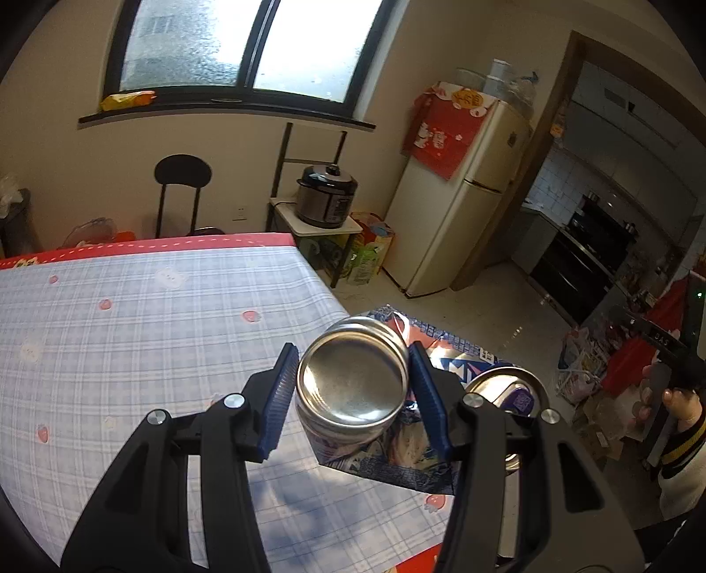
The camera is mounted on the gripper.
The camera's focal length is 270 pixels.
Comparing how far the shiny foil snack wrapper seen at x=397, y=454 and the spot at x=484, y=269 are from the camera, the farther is the spot at x=484, y=269.
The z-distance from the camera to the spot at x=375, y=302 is 1.7 m.
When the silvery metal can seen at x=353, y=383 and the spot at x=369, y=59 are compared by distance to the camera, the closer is the silvery metal can seen at x=353, y=383.
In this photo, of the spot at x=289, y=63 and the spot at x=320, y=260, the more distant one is the spot at x=320, y=260.
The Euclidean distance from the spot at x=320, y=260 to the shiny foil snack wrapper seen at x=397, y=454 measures 1.7 m.
